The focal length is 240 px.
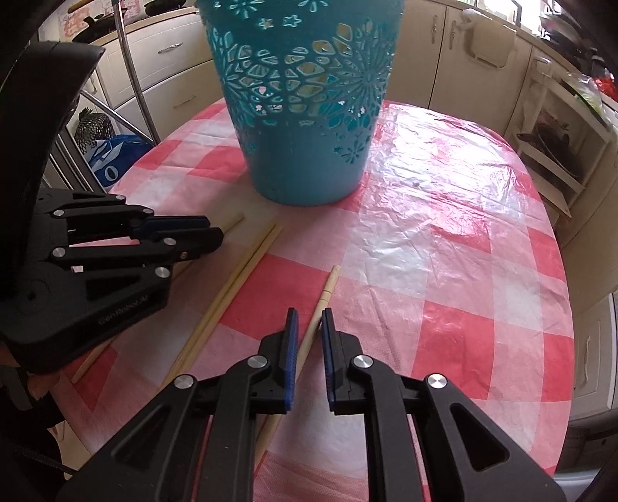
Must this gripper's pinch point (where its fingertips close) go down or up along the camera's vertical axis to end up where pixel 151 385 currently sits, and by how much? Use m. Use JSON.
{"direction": "down", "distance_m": 0.041}

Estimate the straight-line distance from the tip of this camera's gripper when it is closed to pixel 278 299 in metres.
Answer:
0.026

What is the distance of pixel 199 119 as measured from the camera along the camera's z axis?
276 millimetres

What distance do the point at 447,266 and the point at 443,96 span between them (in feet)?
3.371

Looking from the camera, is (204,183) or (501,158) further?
(501,158)

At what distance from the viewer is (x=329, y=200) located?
0.177m

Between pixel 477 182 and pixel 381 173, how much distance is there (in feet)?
0.368

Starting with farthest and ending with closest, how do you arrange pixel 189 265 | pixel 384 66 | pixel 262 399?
pixel 189 265
pixel 384 66
pixel 262 399

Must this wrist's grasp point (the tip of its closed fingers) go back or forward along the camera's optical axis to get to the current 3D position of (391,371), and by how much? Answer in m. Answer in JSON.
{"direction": "back", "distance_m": 0.056}

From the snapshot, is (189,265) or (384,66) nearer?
(384,66)

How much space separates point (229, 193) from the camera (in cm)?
18.9

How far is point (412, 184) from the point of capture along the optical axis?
192mm

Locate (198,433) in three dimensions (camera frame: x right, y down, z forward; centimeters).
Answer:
(-3.4, 5.3, 5.2)

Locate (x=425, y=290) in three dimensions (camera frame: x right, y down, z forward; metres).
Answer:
(0.073, 0.020, 0.138)

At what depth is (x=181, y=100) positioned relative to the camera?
0.890m

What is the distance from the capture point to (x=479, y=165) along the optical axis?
0.213 metres

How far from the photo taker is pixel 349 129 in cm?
12.5

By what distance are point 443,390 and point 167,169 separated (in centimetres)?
29.3

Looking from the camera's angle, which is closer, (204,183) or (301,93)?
(301,93)

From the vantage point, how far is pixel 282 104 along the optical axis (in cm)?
10.4

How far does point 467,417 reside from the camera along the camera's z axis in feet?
0.161

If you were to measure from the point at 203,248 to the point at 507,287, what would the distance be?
21.7 centimetres

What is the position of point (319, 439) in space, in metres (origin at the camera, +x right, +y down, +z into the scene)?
(0.004, 0.091, 0.094)

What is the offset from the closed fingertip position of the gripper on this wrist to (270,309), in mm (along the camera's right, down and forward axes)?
(-24, -7, 6)

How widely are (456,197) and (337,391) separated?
0.646ft

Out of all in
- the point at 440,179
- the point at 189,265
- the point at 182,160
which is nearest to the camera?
the point at 189,265

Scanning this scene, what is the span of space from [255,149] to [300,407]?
155mm
